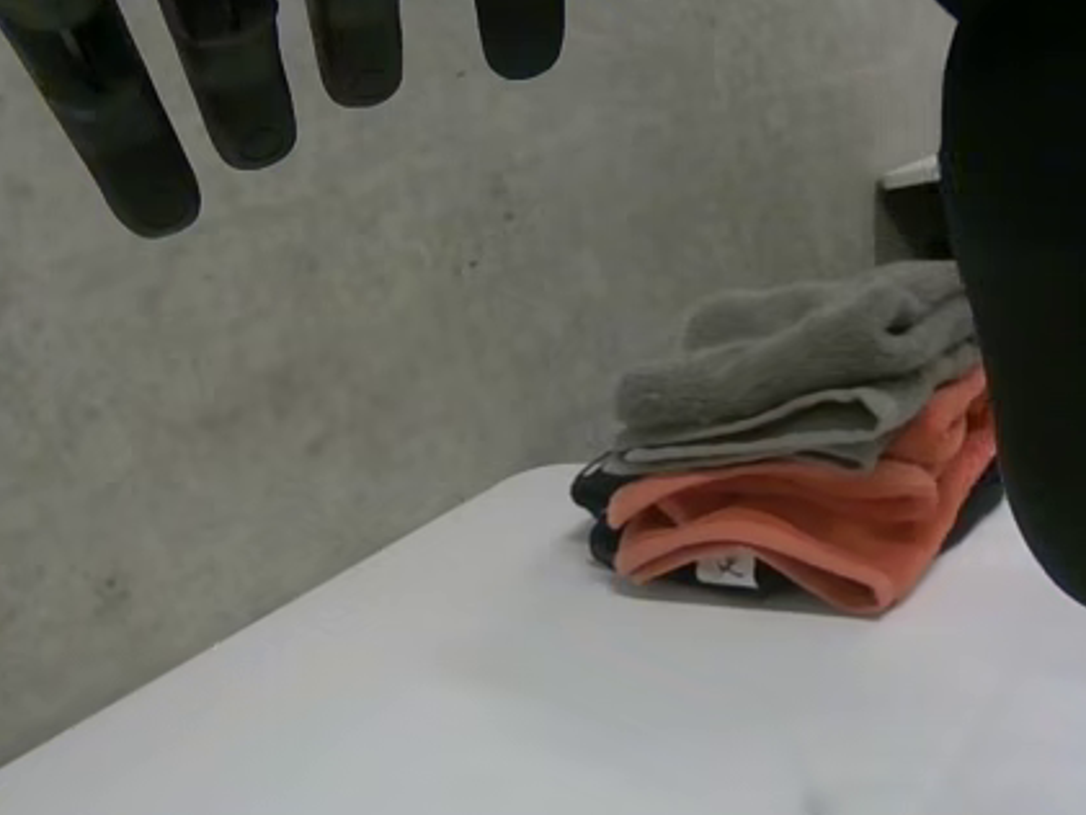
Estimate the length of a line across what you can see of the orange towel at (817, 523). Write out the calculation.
True span ≈ 8.9 cm
Opposite edges: (797, 461), (846, 610)
Span in the image = √((846 − 797)² + (610 − 461)²) = 157 px
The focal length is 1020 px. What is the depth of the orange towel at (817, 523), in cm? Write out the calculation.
Depth = focal length × true span ÷ span in the image = 1020 × 8.9 ÷ 157 = 57.8 cm
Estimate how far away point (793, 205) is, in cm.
147.6
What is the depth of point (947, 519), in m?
0.590
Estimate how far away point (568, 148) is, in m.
1.089
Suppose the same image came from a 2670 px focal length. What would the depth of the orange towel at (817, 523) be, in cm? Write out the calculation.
Depth = focal length × true span ÷ span in the image = 2670 × 8.9 ÷ 157 = 151.4 cm
